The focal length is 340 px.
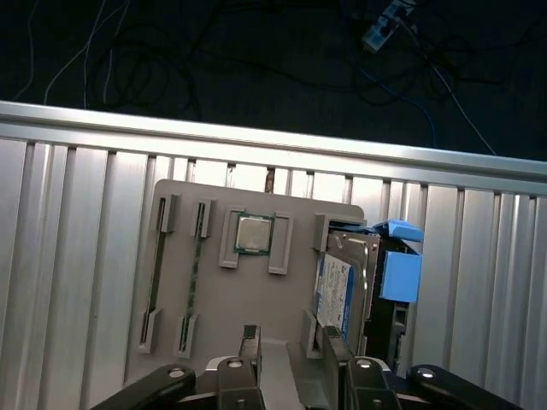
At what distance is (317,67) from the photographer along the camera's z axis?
116.2 centimetres

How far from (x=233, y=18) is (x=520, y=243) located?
44.36 inches

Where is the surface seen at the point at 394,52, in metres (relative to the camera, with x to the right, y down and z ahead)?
(0.424, -0.552, 1.177)

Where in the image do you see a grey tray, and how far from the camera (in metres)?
[232, 308], 0.327 metres

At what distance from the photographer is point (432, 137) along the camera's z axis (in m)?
1.185

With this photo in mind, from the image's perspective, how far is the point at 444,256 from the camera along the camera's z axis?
0.346m

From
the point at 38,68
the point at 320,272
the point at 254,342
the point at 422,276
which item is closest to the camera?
the point at 254,342

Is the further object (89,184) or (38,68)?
(38,68)

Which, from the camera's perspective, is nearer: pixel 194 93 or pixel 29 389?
pixel 29 389

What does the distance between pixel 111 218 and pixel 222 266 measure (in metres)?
0.121

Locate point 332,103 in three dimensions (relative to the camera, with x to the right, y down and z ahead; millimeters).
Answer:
(205, -366, 1166)

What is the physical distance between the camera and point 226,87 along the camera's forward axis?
1149mm

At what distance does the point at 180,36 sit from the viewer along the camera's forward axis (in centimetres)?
114.6

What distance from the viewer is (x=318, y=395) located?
0.305 metres

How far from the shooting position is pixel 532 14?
47.34 inches

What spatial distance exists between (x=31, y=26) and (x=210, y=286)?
4.334ft

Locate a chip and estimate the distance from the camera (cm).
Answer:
(252, 233), 32.1 cm

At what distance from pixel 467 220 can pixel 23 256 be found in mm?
447

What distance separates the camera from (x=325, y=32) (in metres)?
1.162
